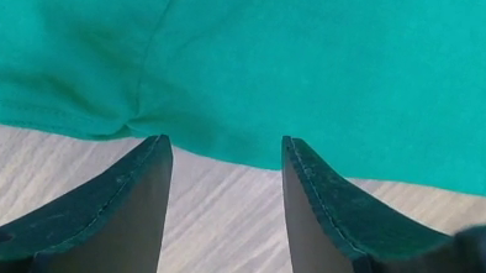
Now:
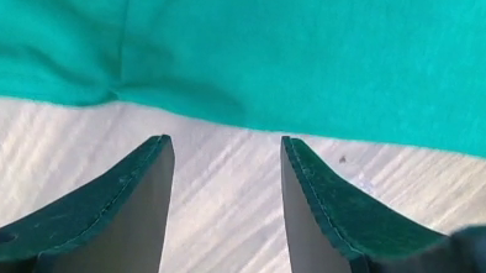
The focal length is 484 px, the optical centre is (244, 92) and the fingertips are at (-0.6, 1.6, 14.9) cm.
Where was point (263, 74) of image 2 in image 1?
[267, 113]
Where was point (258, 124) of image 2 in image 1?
[256, 161]
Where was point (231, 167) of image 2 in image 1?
[226, 200]
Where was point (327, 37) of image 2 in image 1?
[326, 81]
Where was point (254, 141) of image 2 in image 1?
[250, 176]
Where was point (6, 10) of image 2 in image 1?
[37, 44]
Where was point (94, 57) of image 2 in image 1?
[115, 92]
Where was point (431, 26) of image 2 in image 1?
[413, 74]
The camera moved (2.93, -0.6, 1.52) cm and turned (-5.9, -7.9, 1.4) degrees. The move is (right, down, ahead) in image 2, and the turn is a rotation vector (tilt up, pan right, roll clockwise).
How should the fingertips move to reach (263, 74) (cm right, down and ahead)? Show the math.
In image 1: (267, 113)
Lens distortion: small
Corrected for the turn = (267, 113) rotated by (5.9, 7.9, -1.4) degrees = (335, 62)
Disparity in x = 335 - 263 = 72 px
Pixels from centre = 335 - 244 = 91 px
Depth = (focal length * move right - pixels from centre * move ahead) / disparity = (484 * 2.93 - 91 * 1.52) / 72 = (1418.12 - 138.32) / 72 = 1279.8 / 72 = 17.8 cm
Right of the camera = (x - centre x) * depth / focal length = (263 - 244) * 17.8 / 484 = 0.7 cm
Down from the camera = (y - centre y) * depth / focal length = (74 - 92) * 17.8 / 484 = -0.7 cm
Offset = (right, down, depth) - fingertips = (0.7, -0.7, 17.8) - (-0.6, 1.6, 14.9) = (1.3, -2.3, 2.9) cm
If I closed now, would that point be between the fingertips? no
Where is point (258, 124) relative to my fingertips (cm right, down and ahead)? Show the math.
In image 1: (256, 161)
Lens distortion: small
Corrected for the turn = (256, 161) rotated by (5.9, 7.9, -1.4) degrees = (324, 110)
Disparity in x = 324 - 258 = 66 px
Pixels from centre = 324 - 244 = 80 px
Depth = (focal length * move right - pixels from centre * move ahead) / disparity = (484 * 2.93 - 80 * 1.52) / 66 = (1418.12 - 121.6) / 66 = 1296.52 / 66 = 19.6 cm
Right of the camera = (x - centre x) * depth / focal length = (258 - 244) * 19.6 / 484 = 0.6 cm
Down from the camera = (y - centre y) * depth / focal length = (124 - 92) * 19.6 / 484 = 1.3 cm
Offset = (right, down, depth) - fingertips = (0.6, 1.3, 19.6) - (-0.6, 1.6, 14.9) = (1.2, -0.3, 4.7) cm
If I closed now, would that point be between the fingertips? no
